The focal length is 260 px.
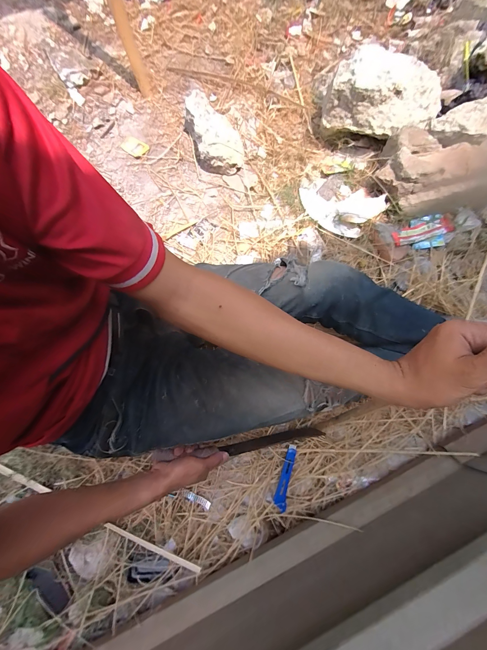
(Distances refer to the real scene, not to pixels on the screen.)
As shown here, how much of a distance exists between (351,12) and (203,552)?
6.376 ft

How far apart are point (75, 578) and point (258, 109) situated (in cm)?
154.6

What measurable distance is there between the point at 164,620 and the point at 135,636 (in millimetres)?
64

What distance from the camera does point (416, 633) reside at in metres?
0.32

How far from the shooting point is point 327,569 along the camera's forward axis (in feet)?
1.62

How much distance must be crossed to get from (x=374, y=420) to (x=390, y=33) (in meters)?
1.55

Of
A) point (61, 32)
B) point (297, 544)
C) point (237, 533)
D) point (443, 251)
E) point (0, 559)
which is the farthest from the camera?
point (61, 32)

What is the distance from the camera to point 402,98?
0.82 metres

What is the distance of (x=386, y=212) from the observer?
839 millimetres

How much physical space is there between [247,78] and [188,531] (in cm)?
154.7

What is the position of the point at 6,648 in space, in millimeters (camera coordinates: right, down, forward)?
(-520, 709, 568)

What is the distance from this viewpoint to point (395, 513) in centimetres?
54.6

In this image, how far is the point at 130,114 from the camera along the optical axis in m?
1.02

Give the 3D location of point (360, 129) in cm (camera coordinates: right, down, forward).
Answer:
(38.7, -64.7, 85.9)

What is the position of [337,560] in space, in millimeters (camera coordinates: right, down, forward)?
(184, 459, 504)

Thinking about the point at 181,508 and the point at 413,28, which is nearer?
the point at 181,508

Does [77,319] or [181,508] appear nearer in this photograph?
[77,319]

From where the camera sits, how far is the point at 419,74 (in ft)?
2.77

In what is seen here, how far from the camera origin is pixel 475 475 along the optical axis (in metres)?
0.54

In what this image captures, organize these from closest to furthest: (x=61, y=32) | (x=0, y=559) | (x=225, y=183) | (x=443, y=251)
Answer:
(x=0, y=559)
(x=443, y=251)
(x=225, y=183)
(x=61, y=32)

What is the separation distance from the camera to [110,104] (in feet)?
3.37

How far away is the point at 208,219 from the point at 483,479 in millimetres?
1007

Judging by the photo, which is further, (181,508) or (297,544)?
(181,508)
